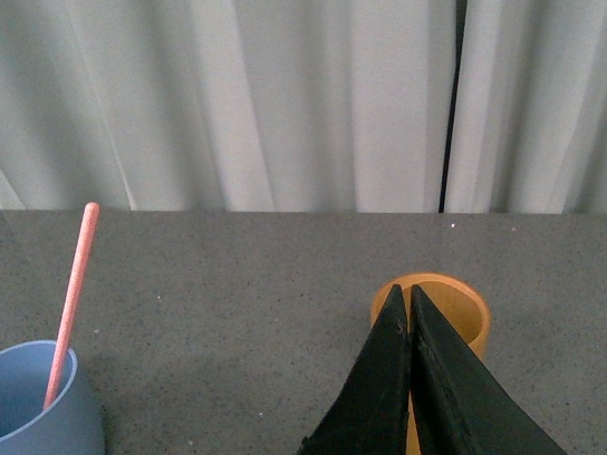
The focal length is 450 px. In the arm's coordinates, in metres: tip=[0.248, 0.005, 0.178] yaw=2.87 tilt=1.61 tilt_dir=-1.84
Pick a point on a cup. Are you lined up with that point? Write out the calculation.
Cup: pixel (65, 431)
Going straight down, the gripper lands: below the picture
Error right in the picture ≈ -0.204 m
Error up in the picture ≈ 0.101 m
Picture right, in the arm's axes = (cos(yaw), sin(yaw)) = (cos(2.87), sin(2.87)) = (-0.963, 0.268)
Picture up, in the arm's axes = (-sin(yaw), cos(yaw)) = (-0.268, -0.963)
Move = error right × picture right + error up × picture up = -0.204 × (-0.963, 0.268) + 0.101 × (-0.268, -0.963) = (0.169, -0.152) m
Goal = tip + move = (0.248, 0.005) + (0.169, -0.152) = (0.417, -0.147) m
Length of the move = √(0.169² + (-0.152)²) = 0.227 m
Lined up (within 0.02 m)? 0.227 ≥ 0.02, so no
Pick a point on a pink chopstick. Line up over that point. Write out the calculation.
Pink chopstick: pixel (90, 216)
Going straight down, the gripper lands: below the picture
Error right in the picture ≈ -0.169 m
Error up in the picture ≈ 0.145 m
Picture right, in the arm's axes = (cos(yaw), sin(yaw)) = (cos(2.87), sin(2.87)) = (-0.963, 0.268)
Picture up, in the arm's axes = (-sin(yaw), cos(yaw)) = (-0.268, -0.963)
Move = error right × picture right + error up × picture up = -0.169 × (-0.963, 0.268) + 0.145 × (-0.268, -0.963) = (0.124, -0.185) m
Goal = tip + move = (0.248, 0.005) + (0.124, -0.185) = (0.372, -0.180) m
Length of the move = √(0.124² + (-0.185)²) = 0.223 m
Already lined up (within 0.02 m)? 0.223 ≥ 0.02, so no
